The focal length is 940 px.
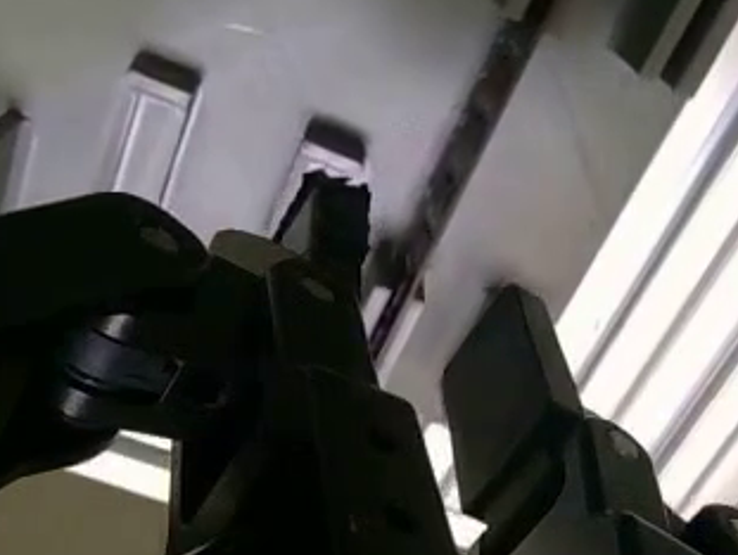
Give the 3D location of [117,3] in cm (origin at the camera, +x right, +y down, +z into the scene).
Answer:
(-6.2, -6.8, 23.7)

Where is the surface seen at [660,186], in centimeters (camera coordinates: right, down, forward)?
(8.2, -2.6, 26.4)

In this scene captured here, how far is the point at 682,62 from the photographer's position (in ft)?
0.729

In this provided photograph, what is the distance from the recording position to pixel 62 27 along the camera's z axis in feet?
0.787

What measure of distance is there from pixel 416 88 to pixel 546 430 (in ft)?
0.470

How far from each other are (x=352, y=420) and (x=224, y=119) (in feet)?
0.569

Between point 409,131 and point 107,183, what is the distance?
81mm

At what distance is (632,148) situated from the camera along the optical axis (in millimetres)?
252

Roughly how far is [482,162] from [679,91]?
0.179 ft

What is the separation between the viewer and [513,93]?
0.778 feet

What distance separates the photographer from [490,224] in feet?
0.859

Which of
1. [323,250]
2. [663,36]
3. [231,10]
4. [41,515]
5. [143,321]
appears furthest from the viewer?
[41,515]

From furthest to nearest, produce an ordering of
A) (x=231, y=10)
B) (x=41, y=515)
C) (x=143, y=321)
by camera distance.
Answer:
(x=41, y=515), (x=231, y=10), (x=143, y=321)

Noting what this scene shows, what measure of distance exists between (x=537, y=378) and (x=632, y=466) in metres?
0.018

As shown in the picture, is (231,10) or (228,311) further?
(231,10)

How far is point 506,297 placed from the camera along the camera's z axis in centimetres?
14.7

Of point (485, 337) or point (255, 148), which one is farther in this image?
point (255, 148)

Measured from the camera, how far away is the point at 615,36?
0.239m

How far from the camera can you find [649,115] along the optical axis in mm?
248

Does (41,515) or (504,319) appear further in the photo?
(41,515)

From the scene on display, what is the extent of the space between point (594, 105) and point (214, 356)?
16.9 cm

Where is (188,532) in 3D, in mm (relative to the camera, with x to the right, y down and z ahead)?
(-19, 28, 100)

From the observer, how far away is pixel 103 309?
0.096 m
